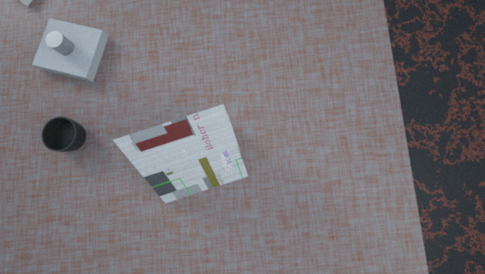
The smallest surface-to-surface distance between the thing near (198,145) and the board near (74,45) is 135 millimetres.
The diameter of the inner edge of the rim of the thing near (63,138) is 43 millimetres.
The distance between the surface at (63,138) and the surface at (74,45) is 133 millimetres.
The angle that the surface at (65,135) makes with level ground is 0°.
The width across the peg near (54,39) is 24 millimetres.
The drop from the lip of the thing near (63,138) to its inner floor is 23 millimetres.
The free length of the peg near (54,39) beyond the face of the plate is 25 millimetres.
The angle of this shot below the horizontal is 81°.
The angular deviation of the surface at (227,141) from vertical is 35°.
